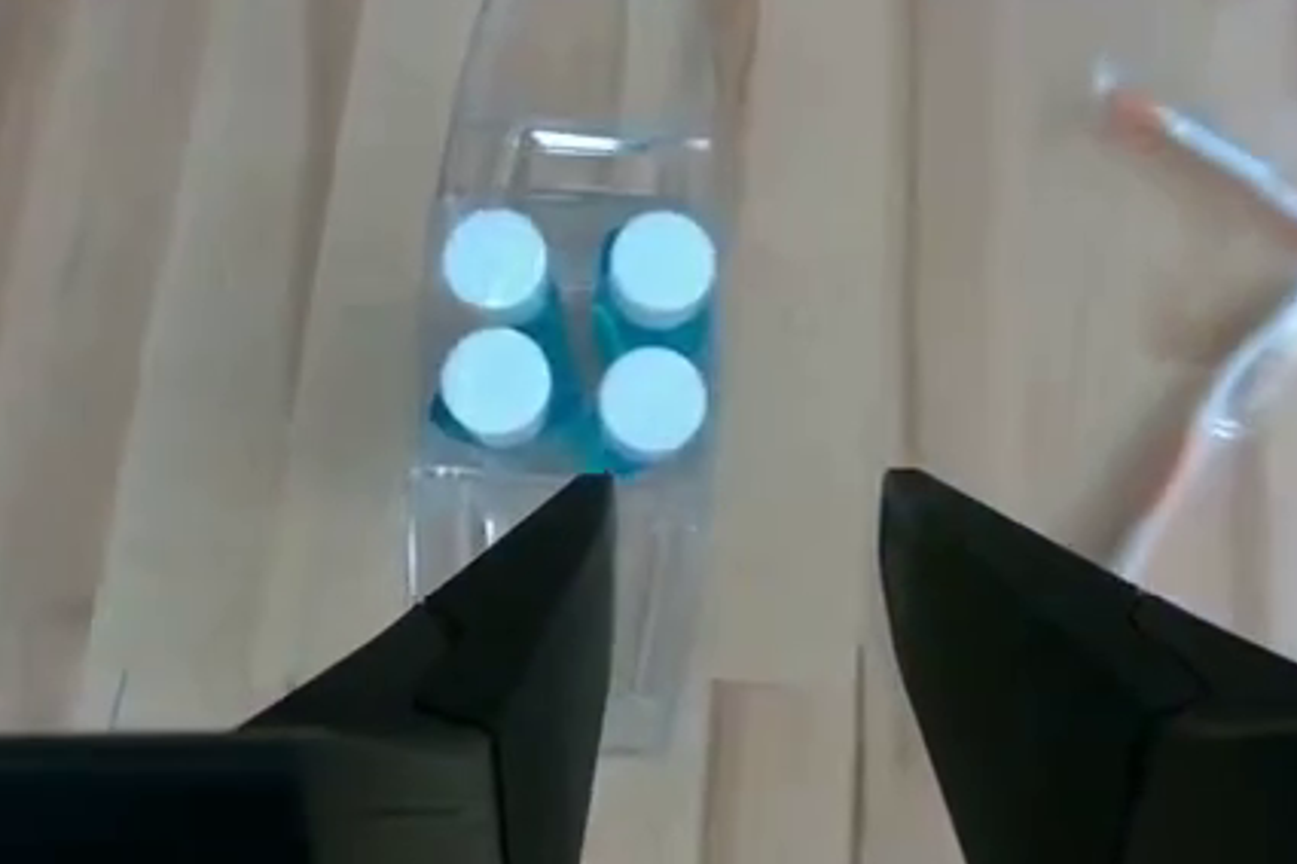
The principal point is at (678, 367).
Tell me the coordinates of the bottle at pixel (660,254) in the camera's frame of reference, where the axes are x forward, y right, z up, in meters. -> [0.217, -0.002, 0.023]
